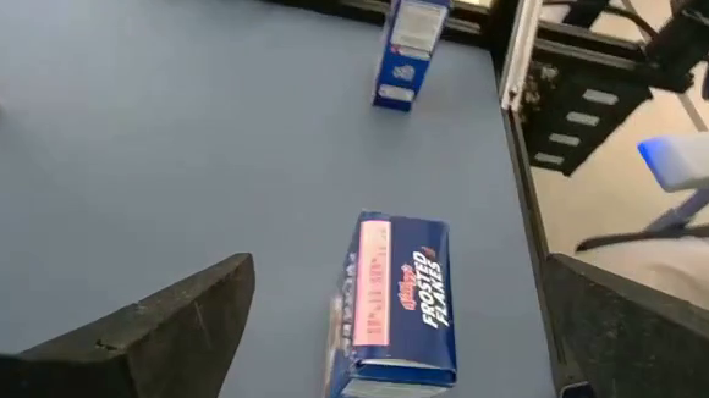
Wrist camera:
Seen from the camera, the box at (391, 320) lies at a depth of 0.151 metres.
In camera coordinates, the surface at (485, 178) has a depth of 0.376 metres.
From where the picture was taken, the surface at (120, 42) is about 0.394 metres away.
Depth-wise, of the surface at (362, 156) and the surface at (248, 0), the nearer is the surface at (362, 156).
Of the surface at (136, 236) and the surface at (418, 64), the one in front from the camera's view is the surface at (136, 236).
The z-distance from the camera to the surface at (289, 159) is 0.350 metres.
